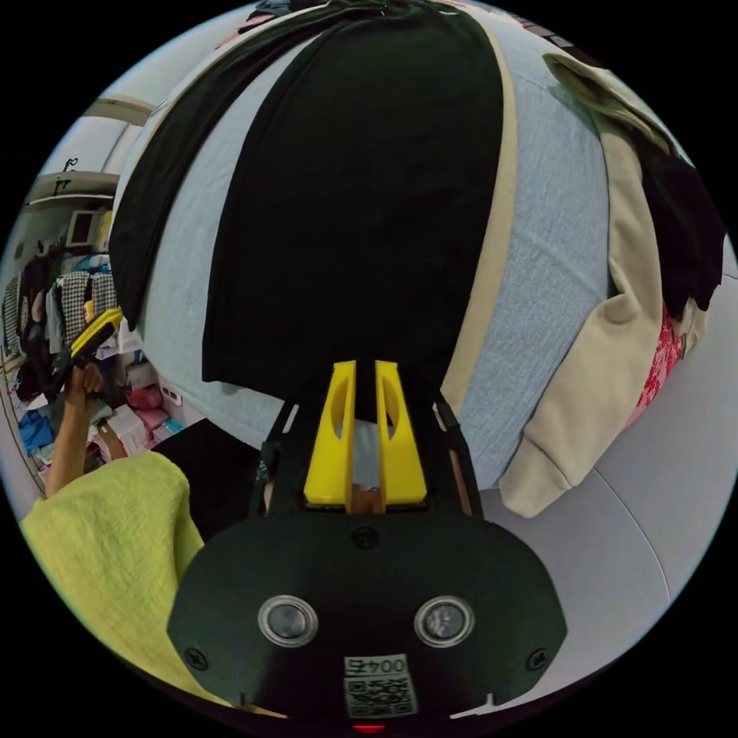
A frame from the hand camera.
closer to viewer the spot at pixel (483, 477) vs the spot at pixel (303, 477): The spot at pixel (303, 477).
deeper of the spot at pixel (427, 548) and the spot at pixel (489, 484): The spot at pixel (489, 484).
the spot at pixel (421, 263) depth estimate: 12.2 cm.
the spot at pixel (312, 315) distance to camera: 14.1 cm.
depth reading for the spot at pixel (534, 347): 13.0 cm.
